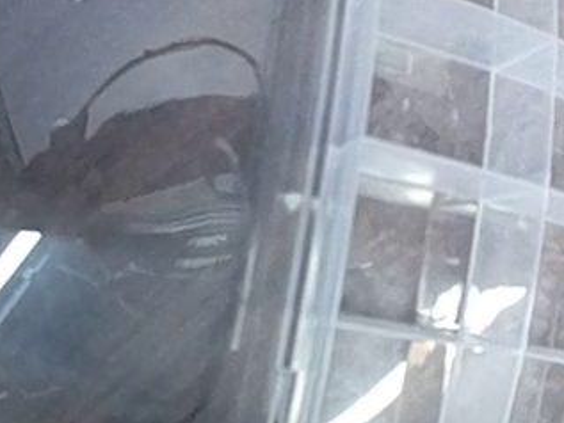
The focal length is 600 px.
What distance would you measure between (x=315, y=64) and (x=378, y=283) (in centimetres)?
3.7

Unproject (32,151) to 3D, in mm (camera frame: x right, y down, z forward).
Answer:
(-39, -10, 89)

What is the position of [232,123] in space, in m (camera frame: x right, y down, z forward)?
(-0.008, -0.014, 0.097)

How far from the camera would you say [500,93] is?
0.10 metres

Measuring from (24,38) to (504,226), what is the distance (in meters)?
0.08

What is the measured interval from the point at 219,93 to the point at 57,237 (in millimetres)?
35

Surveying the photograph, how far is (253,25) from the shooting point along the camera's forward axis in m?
0.10

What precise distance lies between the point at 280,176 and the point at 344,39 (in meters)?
0.02

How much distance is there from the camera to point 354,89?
8.5cm

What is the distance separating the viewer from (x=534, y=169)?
9.2cm

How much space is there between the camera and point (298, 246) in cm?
8.7

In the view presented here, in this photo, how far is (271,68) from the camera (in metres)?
0.10

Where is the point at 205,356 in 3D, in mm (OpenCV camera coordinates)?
(-12, 23, 93)

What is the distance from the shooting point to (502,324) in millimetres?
91

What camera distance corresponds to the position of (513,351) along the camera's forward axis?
0.09 meters

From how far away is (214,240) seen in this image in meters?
0.09

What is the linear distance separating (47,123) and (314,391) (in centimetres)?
5.8

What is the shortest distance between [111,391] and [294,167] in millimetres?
45
